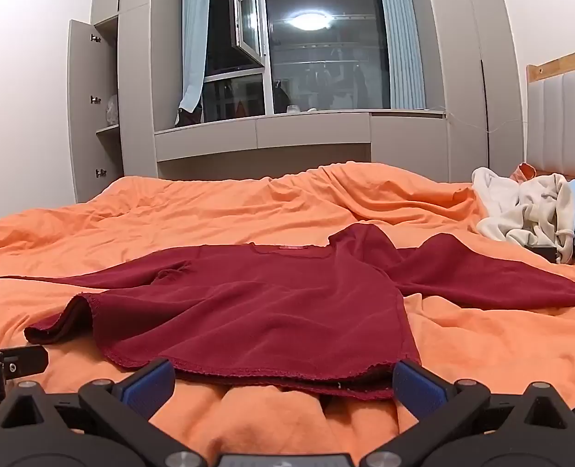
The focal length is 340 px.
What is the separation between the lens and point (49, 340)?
23.5 cm

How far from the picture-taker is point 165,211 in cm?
126.6

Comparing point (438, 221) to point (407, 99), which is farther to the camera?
point (407, 99)

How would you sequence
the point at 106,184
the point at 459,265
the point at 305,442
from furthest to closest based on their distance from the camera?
the point at 106,184 > the point at 459,265 > the point at 305,442

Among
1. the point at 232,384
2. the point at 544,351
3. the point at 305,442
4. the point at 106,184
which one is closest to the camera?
the point at 305,442

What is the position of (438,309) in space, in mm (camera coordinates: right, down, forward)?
(181, 86, 371)

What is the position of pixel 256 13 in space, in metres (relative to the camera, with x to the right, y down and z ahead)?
(-0.238, -1.800, 2.343)

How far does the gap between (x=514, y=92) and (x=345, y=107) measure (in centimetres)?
141.6

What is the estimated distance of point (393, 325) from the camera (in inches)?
10.67

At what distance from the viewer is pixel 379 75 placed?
262.3cm

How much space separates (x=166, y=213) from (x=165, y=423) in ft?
3.830

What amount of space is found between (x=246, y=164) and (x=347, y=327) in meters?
1.990

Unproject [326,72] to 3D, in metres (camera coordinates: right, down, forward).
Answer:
(0.328, -1.393, 2.690)

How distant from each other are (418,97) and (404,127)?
54.7 cm

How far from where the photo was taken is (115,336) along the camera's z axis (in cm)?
24.2

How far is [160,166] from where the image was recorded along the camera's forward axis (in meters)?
2.156

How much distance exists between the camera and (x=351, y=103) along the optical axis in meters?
2.712

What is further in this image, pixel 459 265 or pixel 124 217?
pixel 124 217

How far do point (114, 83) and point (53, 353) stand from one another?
2.733 m

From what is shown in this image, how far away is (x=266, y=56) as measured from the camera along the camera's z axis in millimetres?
2483

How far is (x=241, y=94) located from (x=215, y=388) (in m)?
2.793

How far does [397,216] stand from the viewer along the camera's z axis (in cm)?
90.5

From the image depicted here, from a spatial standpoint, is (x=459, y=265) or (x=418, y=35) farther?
(x=418, y=35)
